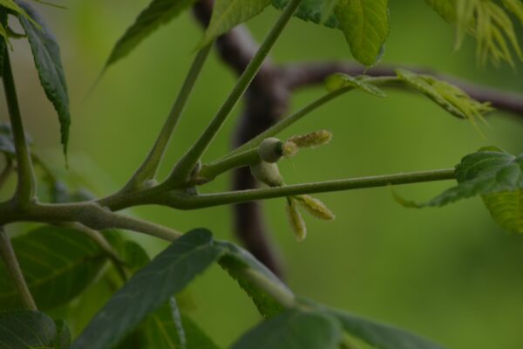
[request] Sanity check: how long is the green stem at <306, 189> really? Measure in centimeters. Number only.
[reply] 5.0
[request] Give me the depth of the green stem at <306, 189>. Measure in centimeters. Number only.
[reply] 24.4
